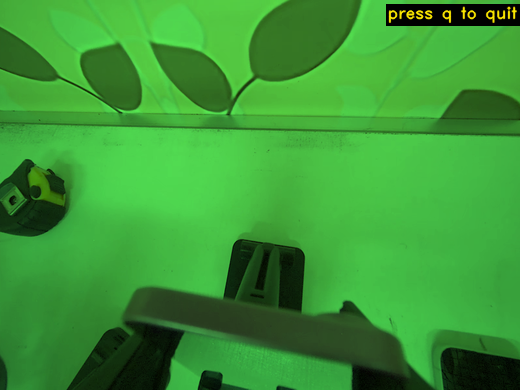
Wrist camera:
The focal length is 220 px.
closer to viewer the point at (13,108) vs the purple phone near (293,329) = purple phone near (293,329)
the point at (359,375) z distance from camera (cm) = 5.6
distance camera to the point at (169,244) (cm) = 22.7
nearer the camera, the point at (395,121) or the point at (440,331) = point at (440,331)
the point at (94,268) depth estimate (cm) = 22.3
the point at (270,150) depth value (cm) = 25.9
